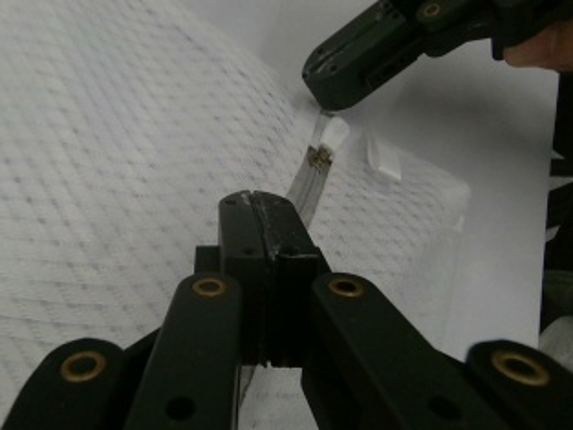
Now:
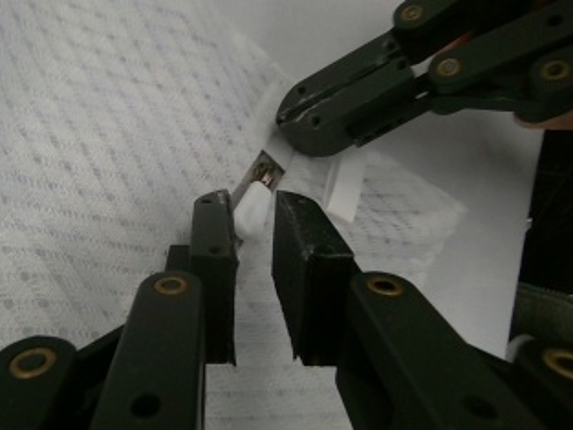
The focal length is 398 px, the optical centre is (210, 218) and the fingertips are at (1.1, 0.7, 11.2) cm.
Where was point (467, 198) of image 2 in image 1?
[488, 167]
